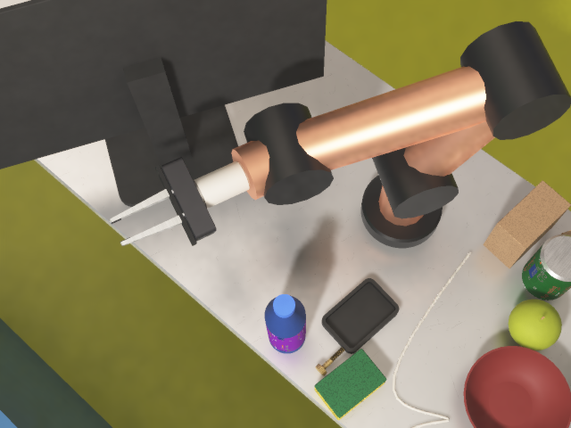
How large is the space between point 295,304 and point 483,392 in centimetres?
33.4

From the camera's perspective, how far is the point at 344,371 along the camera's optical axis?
1109 millimetres

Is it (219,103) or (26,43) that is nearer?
(26,43)

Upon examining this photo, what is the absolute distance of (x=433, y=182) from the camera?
3.380 feet

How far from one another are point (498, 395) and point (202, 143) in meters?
0.638

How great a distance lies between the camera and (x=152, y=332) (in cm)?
190.7

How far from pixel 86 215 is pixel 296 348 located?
1079 mm

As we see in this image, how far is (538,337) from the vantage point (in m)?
1.094

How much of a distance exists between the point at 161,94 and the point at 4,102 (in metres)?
0.218

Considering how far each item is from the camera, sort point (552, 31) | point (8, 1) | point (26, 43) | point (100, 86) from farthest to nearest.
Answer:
point (552, 31), point (8, 1), point (100, 86), point (26, 43)

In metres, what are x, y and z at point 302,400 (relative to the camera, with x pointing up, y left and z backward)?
(-0.464, -0.041, -1.832)

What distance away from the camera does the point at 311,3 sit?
3.399ft

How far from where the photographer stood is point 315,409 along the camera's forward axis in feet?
5.981

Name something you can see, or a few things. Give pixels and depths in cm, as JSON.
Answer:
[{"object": "tray", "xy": [359, 316], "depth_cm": 117.4}]

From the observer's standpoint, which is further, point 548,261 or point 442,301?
point 442,301

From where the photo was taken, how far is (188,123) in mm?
1306

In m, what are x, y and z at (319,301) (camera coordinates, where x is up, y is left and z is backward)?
(-0.141, -0.055, -1.187)

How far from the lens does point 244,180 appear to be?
3.309 ft
